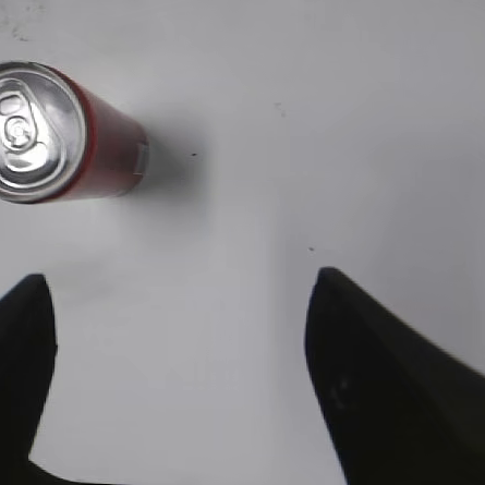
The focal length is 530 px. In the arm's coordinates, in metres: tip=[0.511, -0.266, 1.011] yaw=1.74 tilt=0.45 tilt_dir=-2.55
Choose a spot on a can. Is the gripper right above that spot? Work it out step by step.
Can: pixel (36, 138)
Where the gripper would land: (243, 237)
Offset right in the picture ≈ -0.070 m
Offset up in the picture ≈ 0.048 m
Picture right, in the arm's axes = (cos(yaw), sin(yaw)) = (cos(1.74), sin(1.74)) = (-0.168, 0.986)
Picture up, in the arm's axes = (-sin(yaw), cos(yaw)) = (-0.986, -0.168)
Move = offset right × picture right + offset up × picture up = -0.070 × (-0.168, 0.986) + 0.048 × (-0.986, -0.168) = (-0.036, -0.077) m
Target = tip + move = (0.511, -0.266) + (-0.036, -0.077) = (0.475, -0.343) m
Length of the move = √((-0.036)² + (-0.077)²) = 0.085 m
Lined up (within 0.02 m)? 0.085 ≥ 0.02, so no
